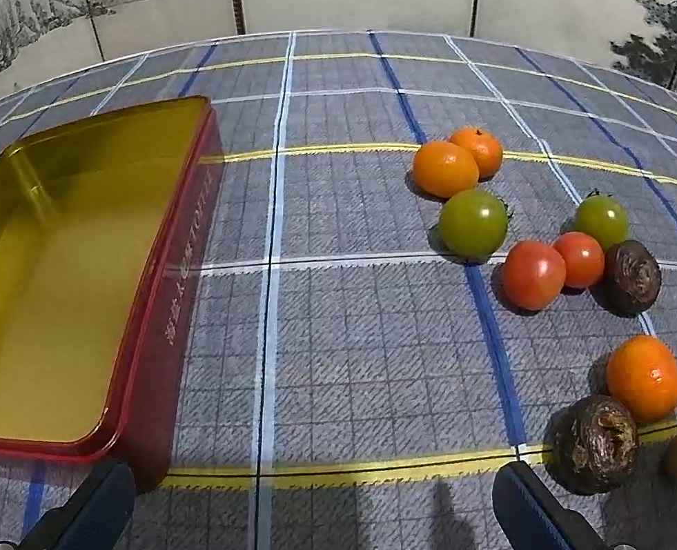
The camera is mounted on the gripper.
Operator: Depth check: is the dark wrinkled fruit at <632, 277> in front of the spot at pixel <524, 101> from the camera's point of view?
Robot: Yes.
Operator: Can you tell if the spot at pixel <297, 1> is closer to the camera than the blue-grey checked cloth at <310, 354>?
Robot: No.
Operator: When you look at this photo, can you tell me which of the two, the spot at pixel <314, 331> or the red toffee tin at <156, 313>, is positioned farther away from the camera that took it?
Robot: The spot at pixel <314, 331>.
Operator: Can you tell me whether the spot at pixel <87, 208> or the spot at pixel <526, 534> is closer to the camera?
Robot: The spot at pixel <526, 534>.
Operator: What depth would a depth sensor at the camera report for the spot at pixel <290, 390>, in inches?
Robot: 6.6 inches.
